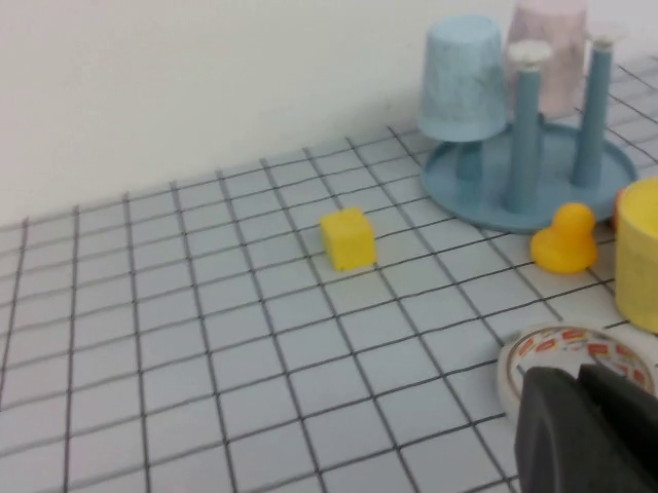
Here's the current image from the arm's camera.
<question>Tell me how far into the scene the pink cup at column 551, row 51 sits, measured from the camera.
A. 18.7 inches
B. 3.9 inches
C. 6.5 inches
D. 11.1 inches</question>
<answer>A. 18.7 inches</answer>
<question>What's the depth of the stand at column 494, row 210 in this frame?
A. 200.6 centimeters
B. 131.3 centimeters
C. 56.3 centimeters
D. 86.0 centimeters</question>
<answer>C. 56.3 centimeters</answer>
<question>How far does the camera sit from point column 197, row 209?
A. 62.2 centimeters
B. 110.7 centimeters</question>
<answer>A. 62.2 centimeters</answer>
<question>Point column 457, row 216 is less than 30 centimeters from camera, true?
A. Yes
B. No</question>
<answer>B. No</answer>
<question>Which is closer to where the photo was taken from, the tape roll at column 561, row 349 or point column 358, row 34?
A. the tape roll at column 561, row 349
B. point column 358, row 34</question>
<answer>A. the tape roll at column 561, row 349</answer>
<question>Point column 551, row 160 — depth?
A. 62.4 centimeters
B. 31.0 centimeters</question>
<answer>A. 62.4 centimeters</answer>
